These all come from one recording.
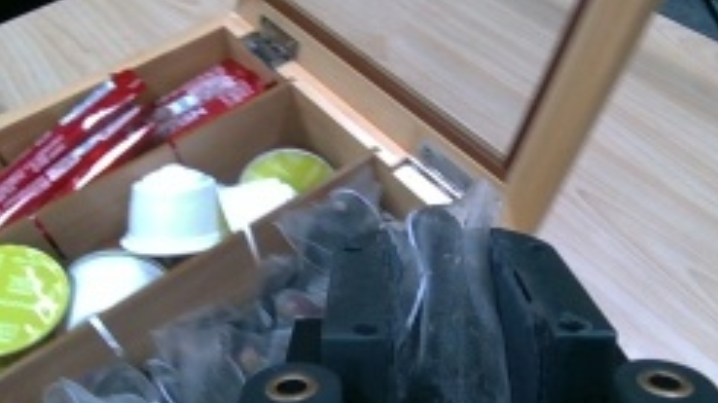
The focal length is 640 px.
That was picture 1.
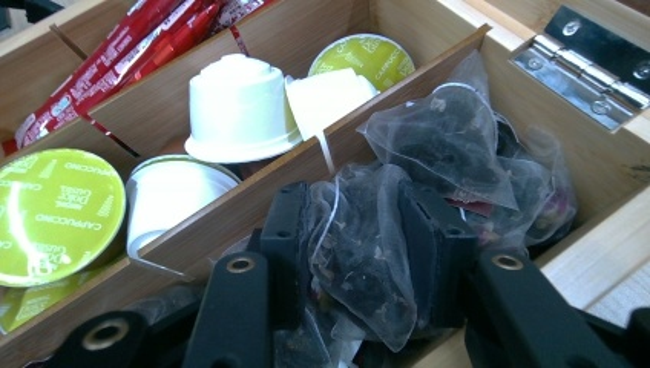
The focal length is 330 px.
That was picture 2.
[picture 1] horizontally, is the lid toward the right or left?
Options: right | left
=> right
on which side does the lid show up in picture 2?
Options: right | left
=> left
